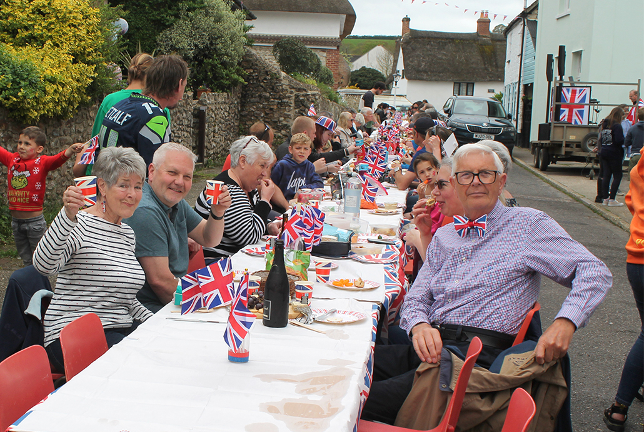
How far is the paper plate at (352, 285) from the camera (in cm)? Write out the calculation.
Endpoints: (327, 284), (379, 284)
Actual size ≈ 28.8 cm
Size in the image = 379 - 327 = 52 px
Focal length ≈ 570 px
Distance = focal length × actual size / size in the image = 570 × 28.8 / 52 = 315.7 cm
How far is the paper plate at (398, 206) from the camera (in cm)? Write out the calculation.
Endpoints: (376, 205), (405, 205)
Actual size ≈ 31.2 cm
Size in the image = 405 - 376 = 29 px
Distance = focal length × actual size / size in the image = 570 × 31.2 / 29 = 613.2 cm
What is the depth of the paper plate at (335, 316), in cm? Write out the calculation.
Endpoints: (312, 312), (366, 316)
Actual size ≈ 24.9 cm
Size in the image = √((366 - 312)² + (316 - 312)²) = 54 px
Distance = focal length × actual size / size in the image = 570 × 24.9 / 54 = 262.8 cm
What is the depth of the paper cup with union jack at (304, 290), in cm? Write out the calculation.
Endpoints: (299, 280), (299, 300)
Actual size ≈ 9.3 cm
Size in the image = 300 - 280 = 20 px
Distance = focal length × actual size / size in the image = 570 × 9.3 / 20 = 265.1 cm
